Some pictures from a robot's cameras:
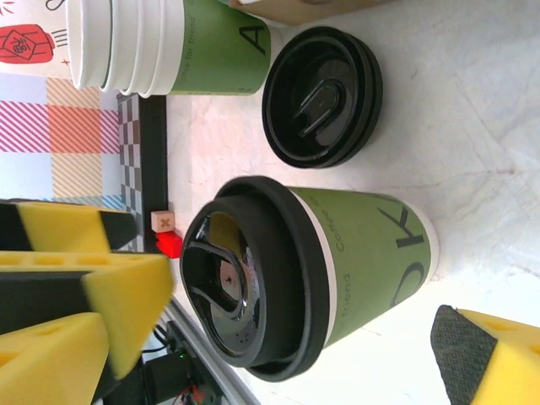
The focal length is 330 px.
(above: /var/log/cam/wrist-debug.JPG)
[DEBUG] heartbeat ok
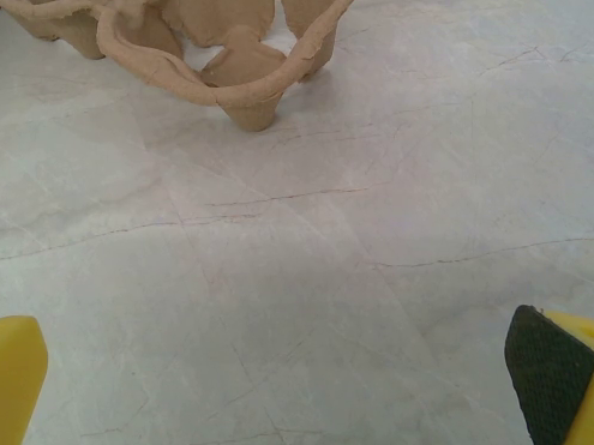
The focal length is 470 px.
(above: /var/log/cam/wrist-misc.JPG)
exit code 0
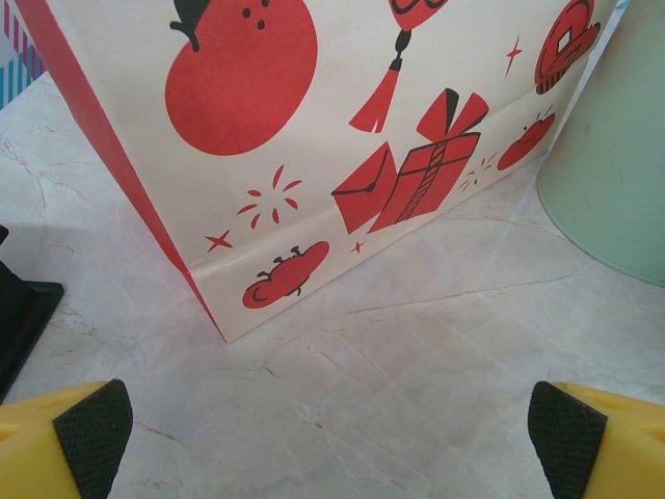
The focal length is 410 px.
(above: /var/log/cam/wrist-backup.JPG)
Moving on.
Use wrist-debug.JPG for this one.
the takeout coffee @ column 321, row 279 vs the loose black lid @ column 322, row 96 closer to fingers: The takeout coffee
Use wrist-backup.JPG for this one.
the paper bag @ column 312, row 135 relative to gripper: 0.005 meters left / 0.051 meters up / 0.048 meters forward
